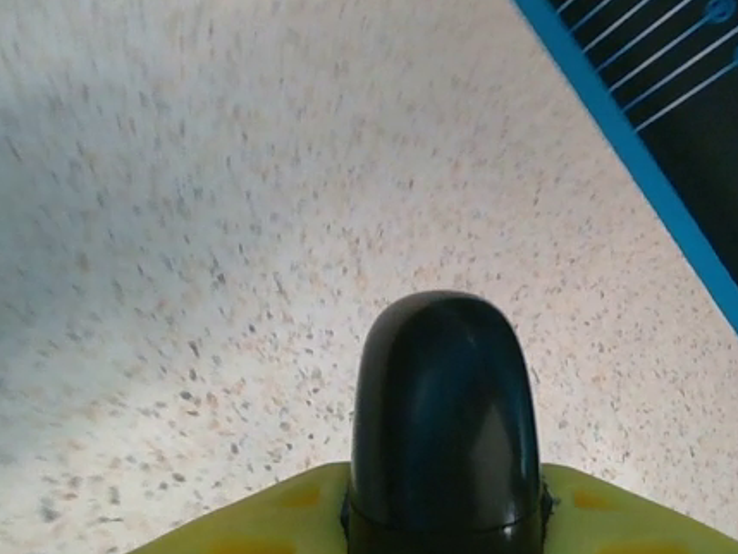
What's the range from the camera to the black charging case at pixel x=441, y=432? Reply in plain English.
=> Estimated at 2.6 inches.
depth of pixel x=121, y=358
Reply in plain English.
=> Approximately 8.2 inches.
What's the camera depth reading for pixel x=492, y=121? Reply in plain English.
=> Depth: 14.8 inches.
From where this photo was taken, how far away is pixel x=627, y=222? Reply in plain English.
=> The camera is 16.3 inches from pixel x=627, y=222.
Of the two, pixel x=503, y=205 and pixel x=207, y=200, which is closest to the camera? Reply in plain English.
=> It looks like pixel x=207, y=200 is nearer.
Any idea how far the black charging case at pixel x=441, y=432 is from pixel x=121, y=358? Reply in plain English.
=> About 6.5 inches, straight-line.
